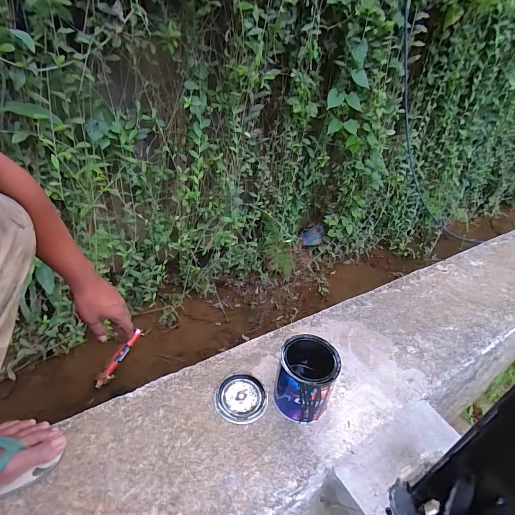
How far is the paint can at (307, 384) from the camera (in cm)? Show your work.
Edges: (307, 334), (307, 423)
Physical size ≈ 16.9 cm
Size in pixels = 423 - 334 = 89 px
Focal length ≈ 310 px
Depth = focal length · physical size / size in pixels = 310 · 16.9 / 89 = 58.9 cm
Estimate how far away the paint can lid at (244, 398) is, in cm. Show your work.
Edges: (214, 398), (267, 398)
Physical size ≈ 10.4 cm
Size in pixels = 267 - 214 = 53 px
Depth = focal length · physical size / size in pixels = 310 · 10.4 / 53 = 60.8 cm
